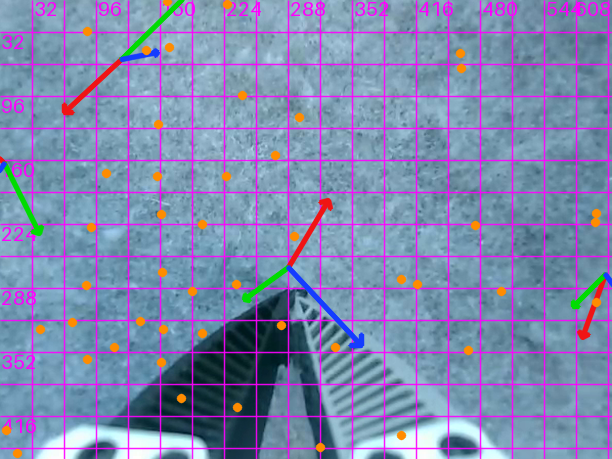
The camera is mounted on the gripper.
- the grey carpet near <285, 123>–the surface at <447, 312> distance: 7.2 centimetres
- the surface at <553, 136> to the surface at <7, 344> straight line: 16.9 centimetres
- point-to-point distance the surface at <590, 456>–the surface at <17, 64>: 20.1 centimetres
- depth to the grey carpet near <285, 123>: 13.9 centimetres
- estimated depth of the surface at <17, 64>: 14.4 centimetres
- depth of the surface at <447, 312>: 12.9 centimetres
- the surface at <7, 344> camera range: 13.4 centimetres
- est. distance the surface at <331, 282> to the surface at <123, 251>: 6.2 centimetres
